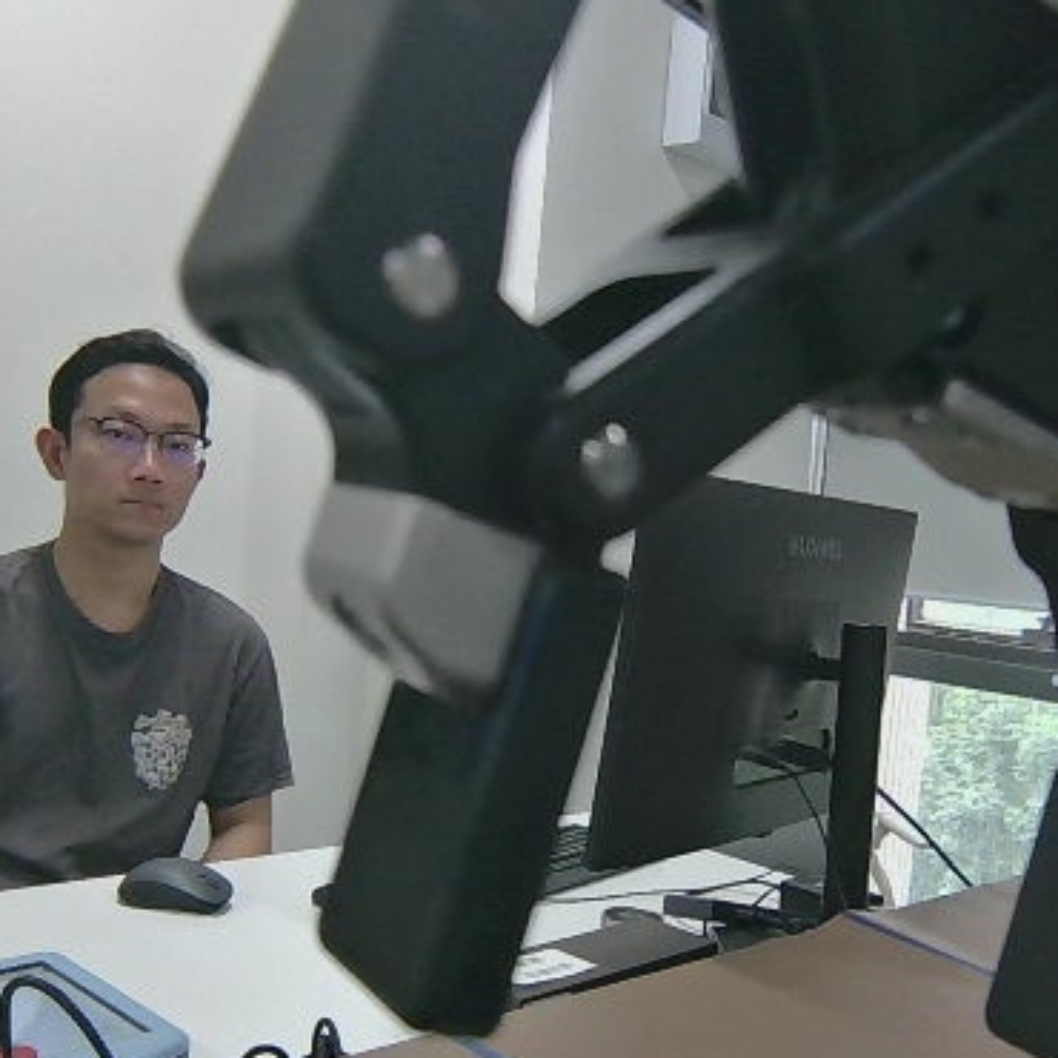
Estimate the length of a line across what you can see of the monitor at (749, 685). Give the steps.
True size ≈ 30.8 cm
Opposite edges: (727, 840), (778, 490)
Size in pixels = √((778 - 727)² + (840 - 490)²) = 354 px
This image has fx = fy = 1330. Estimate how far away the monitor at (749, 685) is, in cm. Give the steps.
Depth = focal length · true size / size in pixels = 1330 · 30.8 / 354 = 115.7 cm
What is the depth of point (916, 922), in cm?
107.2
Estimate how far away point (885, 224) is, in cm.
10.8
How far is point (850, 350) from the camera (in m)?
0.11
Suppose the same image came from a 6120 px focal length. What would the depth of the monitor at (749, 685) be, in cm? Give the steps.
Depth = focal length · true size / size in pixels = 6120 · 30.8 / 354 = 532.5 cm
